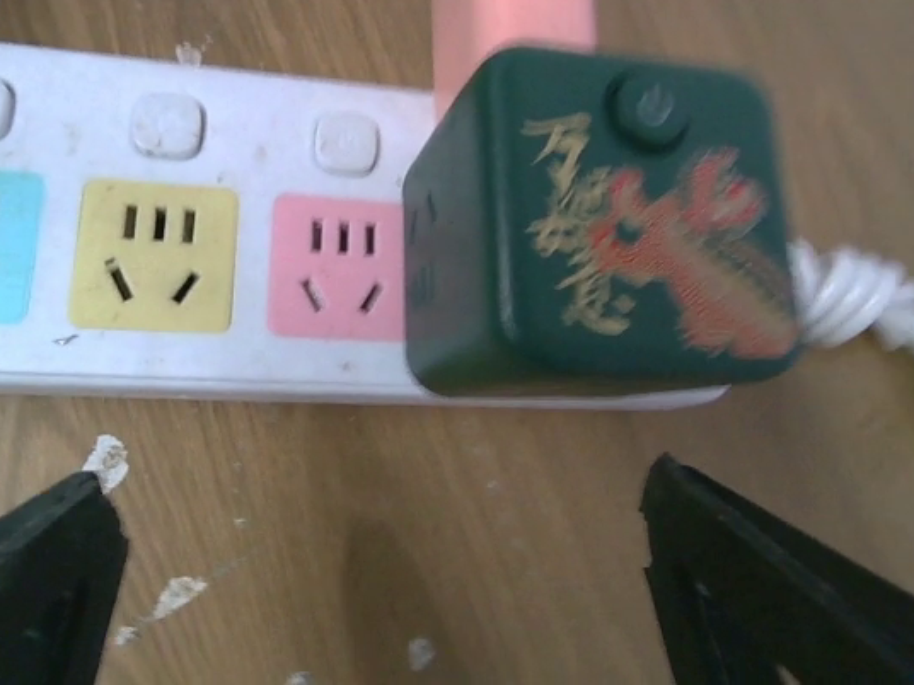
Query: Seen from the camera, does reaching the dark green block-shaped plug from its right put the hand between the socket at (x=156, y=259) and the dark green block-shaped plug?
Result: No.
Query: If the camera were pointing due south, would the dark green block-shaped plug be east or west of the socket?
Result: West.
